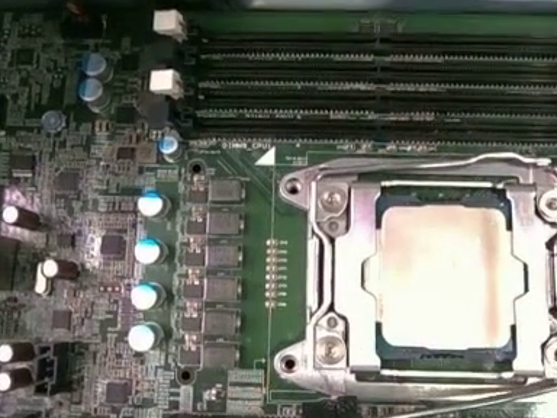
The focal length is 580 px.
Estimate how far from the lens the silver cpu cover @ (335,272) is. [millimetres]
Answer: 178 millimetres
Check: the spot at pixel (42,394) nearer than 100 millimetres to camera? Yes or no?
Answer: No
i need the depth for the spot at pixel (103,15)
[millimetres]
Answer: 202 millimetres
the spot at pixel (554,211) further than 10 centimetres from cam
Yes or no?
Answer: Yes
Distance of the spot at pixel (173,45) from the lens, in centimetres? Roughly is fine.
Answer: 18 centimetres
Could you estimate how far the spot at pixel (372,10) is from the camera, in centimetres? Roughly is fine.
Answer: 20 centimetres
